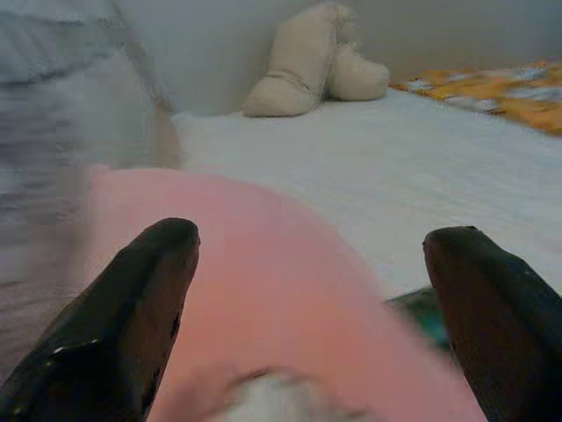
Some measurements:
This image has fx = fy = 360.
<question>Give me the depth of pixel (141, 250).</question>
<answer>~7.8 centimetres</answer>
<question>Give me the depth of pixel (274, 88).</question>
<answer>~107.7 centimetres</answer>
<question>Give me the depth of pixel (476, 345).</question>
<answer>~7.8 centimetres</answer>
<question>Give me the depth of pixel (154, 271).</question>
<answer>~7.3 centimetres</answer>
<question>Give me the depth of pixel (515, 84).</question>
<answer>~119.0 centimetres</answer>
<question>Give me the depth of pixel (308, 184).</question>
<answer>~69.3 centimetres</answer>
